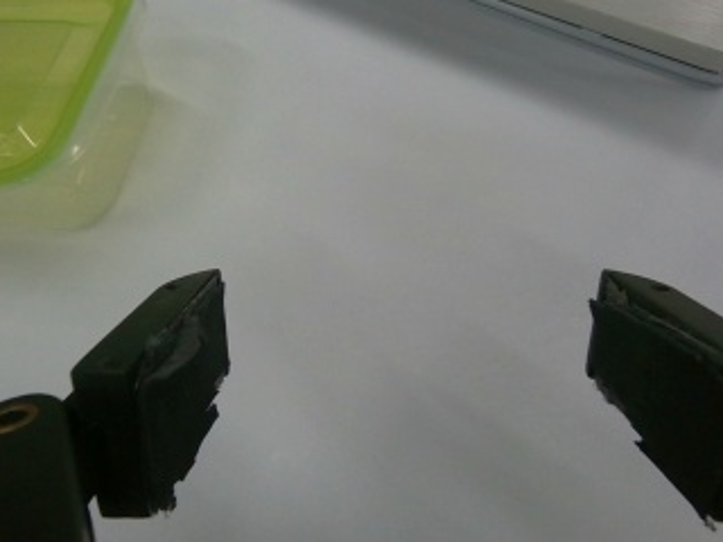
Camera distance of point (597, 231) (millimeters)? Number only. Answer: 184
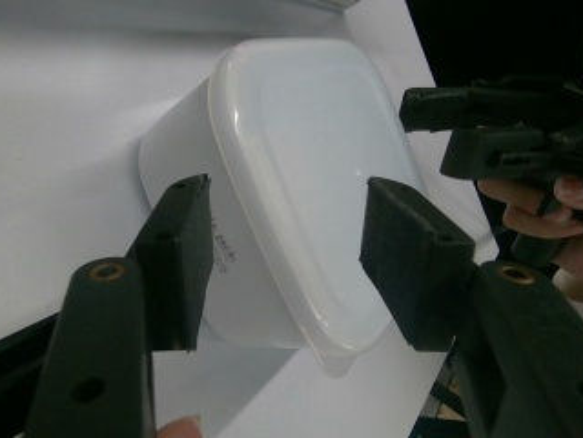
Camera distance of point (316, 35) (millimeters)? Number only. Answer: 302
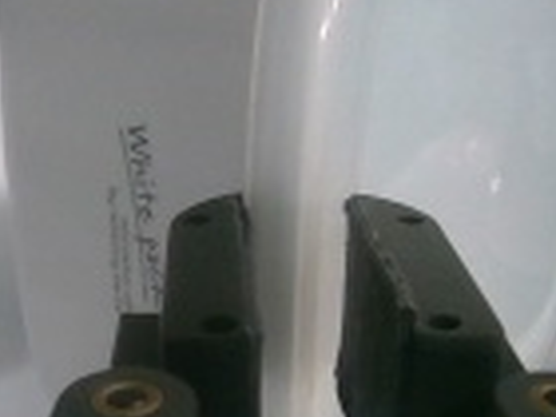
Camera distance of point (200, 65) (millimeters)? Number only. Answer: 123
